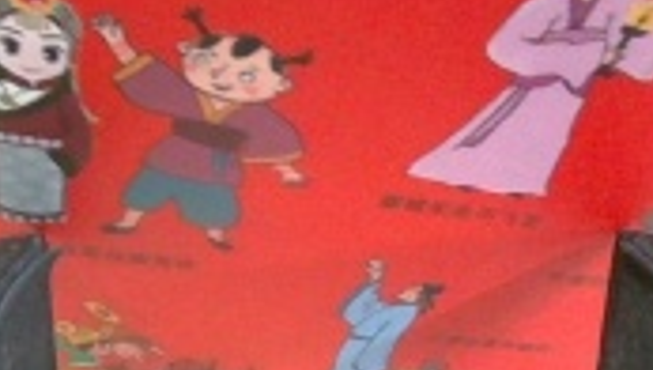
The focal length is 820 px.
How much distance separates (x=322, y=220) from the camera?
0.345 feet

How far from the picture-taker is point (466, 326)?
0.383ft

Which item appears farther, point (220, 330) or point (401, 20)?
point (220, 330)

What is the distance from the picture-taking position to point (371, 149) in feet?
0.33

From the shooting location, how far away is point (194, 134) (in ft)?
0.32

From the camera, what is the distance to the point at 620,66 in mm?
95

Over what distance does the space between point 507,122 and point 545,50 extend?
0.01 m

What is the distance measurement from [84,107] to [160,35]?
0.54 inches

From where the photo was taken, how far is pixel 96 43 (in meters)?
0.09

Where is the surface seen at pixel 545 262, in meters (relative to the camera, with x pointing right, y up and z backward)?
(0.026, -0.010, -0.103)

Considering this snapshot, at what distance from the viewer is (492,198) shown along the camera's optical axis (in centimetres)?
9.4

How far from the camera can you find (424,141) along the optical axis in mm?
101

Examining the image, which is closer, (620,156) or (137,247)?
(620,156)

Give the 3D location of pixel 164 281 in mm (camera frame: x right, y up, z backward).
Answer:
(-24, -14, -117)

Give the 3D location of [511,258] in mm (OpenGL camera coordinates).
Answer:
(22, -9, -102)

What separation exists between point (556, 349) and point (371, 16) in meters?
0.06

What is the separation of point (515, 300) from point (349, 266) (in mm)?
24

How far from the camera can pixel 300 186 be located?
0.10 meters

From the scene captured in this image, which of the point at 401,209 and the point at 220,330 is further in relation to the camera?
the point at 220,330

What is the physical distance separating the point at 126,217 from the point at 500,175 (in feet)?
0.16

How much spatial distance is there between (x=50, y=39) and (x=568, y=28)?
5.5 centimetres
